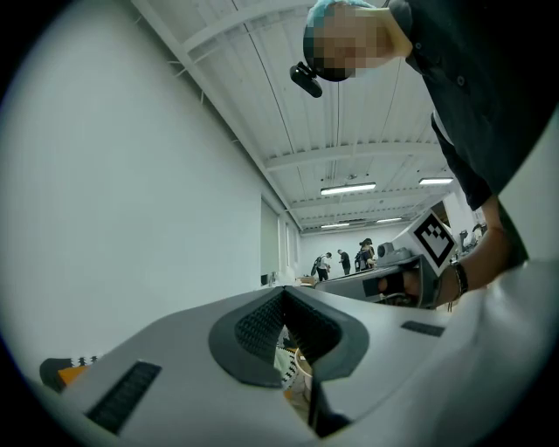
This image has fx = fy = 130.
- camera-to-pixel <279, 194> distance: 307 cm
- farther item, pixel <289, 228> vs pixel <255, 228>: pixel <289, 228>
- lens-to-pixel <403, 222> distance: 435 cm
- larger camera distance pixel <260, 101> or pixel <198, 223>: pixel <260, 101>
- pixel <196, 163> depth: 102 cm
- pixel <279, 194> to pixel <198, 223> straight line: 226 cm
